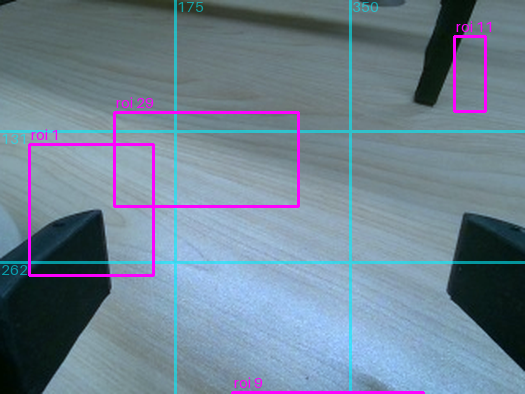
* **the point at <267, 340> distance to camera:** 133 millimetres
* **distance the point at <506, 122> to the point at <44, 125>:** 307 millimetres
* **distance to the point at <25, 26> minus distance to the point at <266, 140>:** 152 millimetres
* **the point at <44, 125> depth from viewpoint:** 233 millimetres
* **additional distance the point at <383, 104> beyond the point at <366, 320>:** 116 millimetres
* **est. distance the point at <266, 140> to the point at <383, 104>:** 94 millimetres
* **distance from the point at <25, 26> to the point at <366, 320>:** 446 millimetres
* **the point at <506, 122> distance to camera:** 241 millimetres
